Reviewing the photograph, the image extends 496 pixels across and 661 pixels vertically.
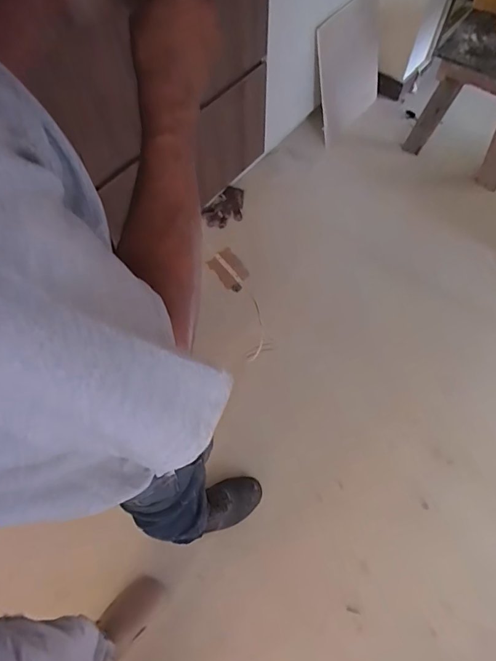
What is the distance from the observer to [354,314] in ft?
4.35

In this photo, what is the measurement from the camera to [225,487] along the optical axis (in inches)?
46.10

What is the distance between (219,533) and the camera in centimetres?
127.7

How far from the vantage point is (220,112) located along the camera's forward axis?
4.249 feet

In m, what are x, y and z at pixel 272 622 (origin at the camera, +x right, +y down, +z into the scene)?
(0.064, 0.767, 1.184)

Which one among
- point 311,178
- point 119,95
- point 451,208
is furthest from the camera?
point 451,208

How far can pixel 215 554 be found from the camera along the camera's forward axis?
1251 mm

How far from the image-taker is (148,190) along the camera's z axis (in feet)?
1.11

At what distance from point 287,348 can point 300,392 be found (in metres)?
0.15

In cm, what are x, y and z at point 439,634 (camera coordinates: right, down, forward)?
(48.1, 76.3, 113.2)

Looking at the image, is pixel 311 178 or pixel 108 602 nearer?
pixel 108 602

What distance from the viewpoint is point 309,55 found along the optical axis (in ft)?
4.85

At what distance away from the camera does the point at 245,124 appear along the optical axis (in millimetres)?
1402

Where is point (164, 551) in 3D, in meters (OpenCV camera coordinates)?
(-0.227, 0.597, 1.207)

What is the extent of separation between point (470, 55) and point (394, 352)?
0.94 m

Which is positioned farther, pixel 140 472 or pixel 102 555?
pixel 102 555

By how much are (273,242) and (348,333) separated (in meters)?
0.42

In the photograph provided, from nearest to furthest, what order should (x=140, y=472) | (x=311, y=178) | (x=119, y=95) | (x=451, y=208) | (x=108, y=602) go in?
1. (x=140, y=472)
2. (x=119, y=95)
3. (x=108, y=602)
4. (x=311, y=178)
5. (x=451, y=208)

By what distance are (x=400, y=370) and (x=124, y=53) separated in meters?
1.12

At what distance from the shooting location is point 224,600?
1201 mm

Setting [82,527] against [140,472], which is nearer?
[140,472]

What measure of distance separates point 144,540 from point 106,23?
46.24 inches

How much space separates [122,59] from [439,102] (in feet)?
4.51
